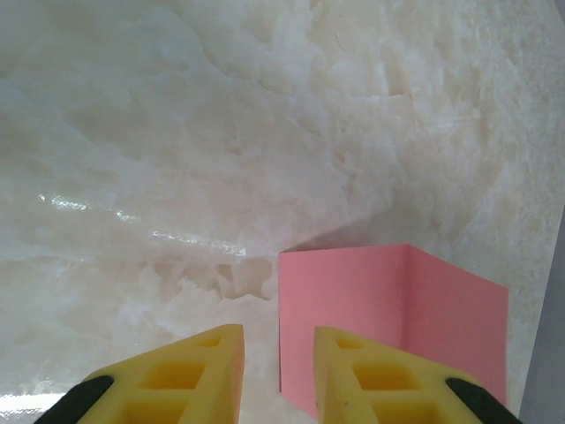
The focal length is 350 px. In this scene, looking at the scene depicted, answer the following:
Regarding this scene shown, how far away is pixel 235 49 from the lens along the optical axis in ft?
0.633

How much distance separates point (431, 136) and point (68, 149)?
29.1 centimetres

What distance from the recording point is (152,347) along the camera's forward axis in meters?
0.185

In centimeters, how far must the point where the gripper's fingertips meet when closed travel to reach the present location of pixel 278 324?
14.7

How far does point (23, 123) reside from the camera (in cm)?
14.1

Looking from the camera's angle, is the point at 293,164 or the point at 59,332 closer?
the point at 59,332

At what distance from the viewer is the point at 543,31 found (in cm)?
44.5

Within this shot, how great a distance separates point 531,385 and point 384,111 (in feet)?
2.110

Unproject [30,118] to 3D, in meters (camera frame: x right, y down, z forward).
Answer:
(-0.102, -0.040, 0.143)

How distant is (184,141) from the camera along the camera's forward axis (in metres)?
0.182

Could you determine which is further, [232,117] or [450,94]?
[450,94]

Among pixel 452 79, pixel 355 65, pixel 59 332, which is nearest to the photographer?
pixel 59 332

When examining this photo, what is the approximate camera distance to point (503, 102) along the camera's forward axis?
40.1 cm

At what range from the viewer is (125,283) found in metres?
0.173

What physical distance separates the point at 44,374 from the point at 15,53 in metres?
0.138

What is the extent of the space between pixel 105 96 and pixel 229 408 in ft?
0.477

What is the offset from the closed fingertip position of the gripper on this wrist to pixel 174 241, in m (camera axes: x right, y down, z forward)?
(-0.055, -0.020, 0.092)

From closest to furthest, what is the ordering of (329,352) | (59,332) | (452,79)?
(329,352) < (59,332) < (452,79)

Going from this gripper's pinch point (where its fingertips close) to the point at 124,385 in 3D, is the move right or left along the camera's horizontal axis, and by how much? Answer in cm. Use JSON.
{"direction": "left", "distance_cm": 2.8}

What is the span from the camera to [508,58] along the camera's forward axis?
15.55 inches

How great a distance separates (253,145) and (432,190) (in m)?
0.203

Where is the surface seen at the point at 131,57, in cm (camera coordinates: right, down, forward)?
(-6.8, -7.4, 16.3)

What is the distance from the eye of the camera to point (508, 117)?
41.3 cm

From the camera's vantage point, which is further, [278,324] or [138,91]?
[278,324]

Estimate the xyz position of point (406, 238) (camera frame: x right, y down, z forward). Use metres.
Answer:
(0.117, 0.022, 0.313)

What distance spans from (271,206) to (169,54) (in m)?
0.102

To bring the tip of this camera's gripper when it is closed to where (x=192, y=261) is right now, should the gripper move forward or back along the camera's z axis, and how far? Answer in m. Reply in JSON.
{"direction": "forward", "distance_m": 0.099}
